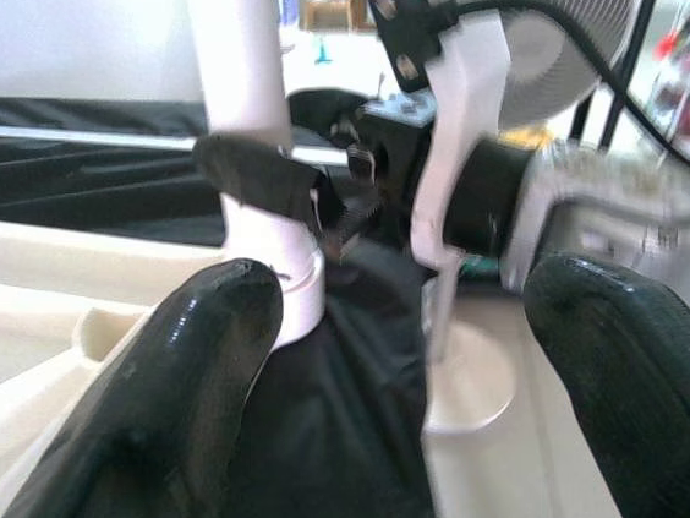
Say which is nearer to the lens: pixel (x=433, y=55) or pixel (x=390, y=119).
Answer:
pixel (x=433, y=55)
Let me know the depth of pixel (x=623, y=325). I need it in millimetres. A rough figure will do. Digits only.
Answer:
70
Pixel (x=244, y=365) — depth in millimetres? A rough figure will do. Digits only.
Answer:
81
How much distance separates the camera from pixel (x=212, y=391) in millimetres? A rough figure will do. Digits only.
Answer:
67
